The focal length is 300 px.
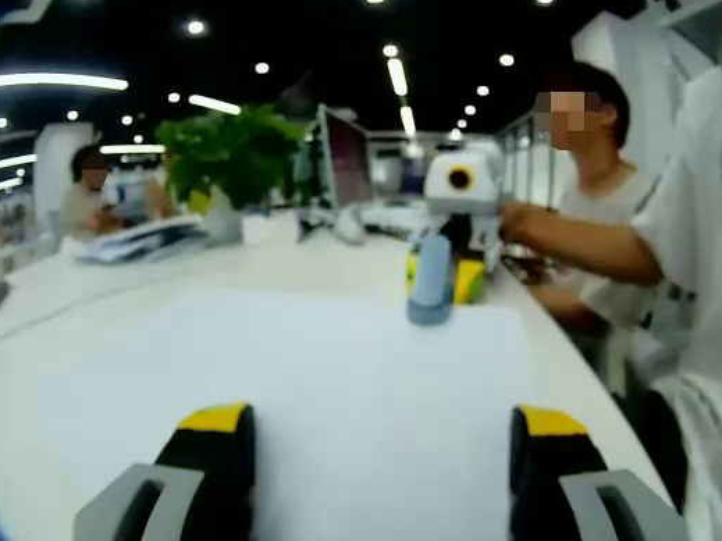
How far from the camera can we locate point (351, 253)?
0.421m

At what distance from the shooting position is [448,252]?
21.3 cm

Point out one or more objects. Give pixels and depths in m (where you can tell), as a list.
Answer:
- paper [297,388]: 0.143 m
- table [34,312]
- punch [429,285]: 0.199 m
- plant [234,159]: 0.435 m

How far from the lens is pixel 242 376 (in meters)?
0.151

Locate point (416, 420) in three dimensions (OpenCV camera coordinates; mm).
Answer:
(23, 67, 119)

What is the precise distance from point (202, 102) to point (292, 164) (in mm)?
5641

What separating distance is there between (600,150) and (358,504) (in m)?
0.593

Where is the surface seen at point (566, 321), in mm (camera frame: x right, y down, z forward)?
(412, 104, 487)

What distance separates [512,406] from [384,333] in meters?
0.101

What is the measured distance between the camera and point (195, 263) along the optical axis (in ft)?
1.271

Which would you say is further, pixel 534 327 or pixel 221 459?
pixel 534 327

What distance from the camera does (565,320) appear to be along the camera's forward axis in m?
0.489

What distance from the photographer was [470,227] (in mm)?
309

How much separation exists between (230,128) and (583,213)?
0.676 meters

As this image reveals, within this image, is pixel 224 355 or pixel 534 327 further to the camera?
pixel 534 327

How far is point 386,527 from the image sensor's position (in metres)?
0.068

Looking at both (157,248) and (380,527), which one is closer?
(380,527)

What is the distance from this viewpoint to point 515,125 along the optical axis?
4.645 m
